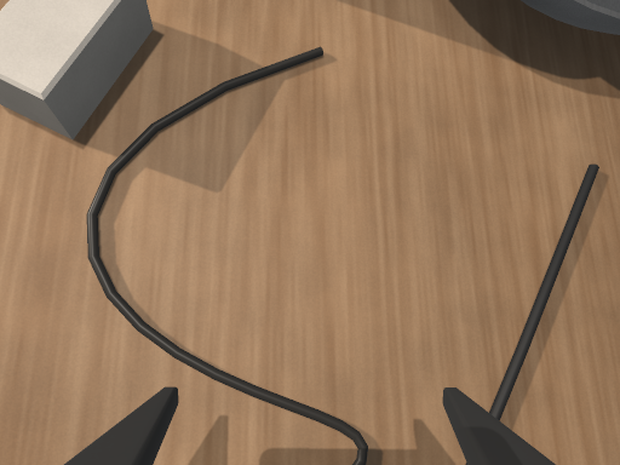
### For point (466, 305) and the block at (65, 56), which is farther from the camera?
point (466, 305)

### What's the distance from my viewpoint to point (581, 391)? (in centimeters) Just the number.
18.3

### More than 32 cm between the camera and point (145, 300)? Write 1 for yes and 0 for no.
0

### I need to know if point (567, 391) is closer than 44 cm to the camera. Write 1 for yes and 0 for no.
1

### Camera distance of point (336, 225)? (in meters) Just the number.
0.185

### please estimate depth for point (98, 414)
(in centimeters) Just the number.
15.3

